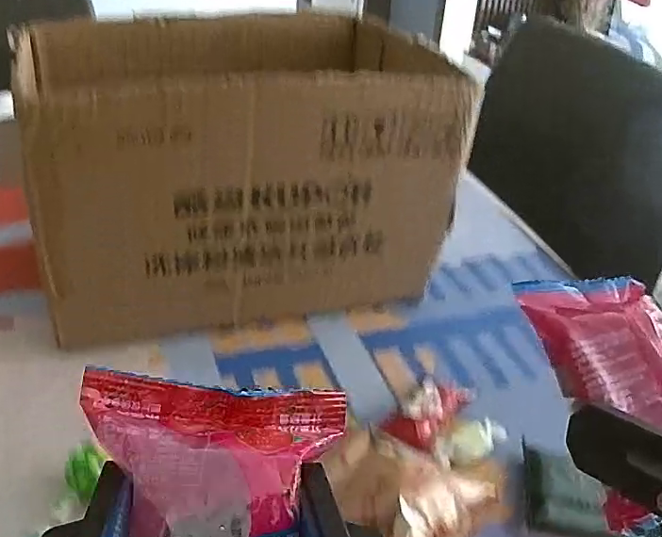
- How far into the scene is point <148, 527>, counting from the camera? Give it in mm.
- about 93 mm
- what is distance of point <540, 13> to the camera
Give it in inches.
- about 98.8 in
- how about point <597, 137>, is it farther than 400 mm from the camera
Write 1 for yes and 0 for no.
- 1
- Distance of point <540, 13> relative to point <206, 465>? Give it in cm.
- about 293.3 cm
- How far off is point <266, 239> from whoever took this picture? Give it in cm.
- about 29.7 cm
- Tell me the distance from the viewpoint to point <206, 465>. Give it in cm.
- about 10.0 cm
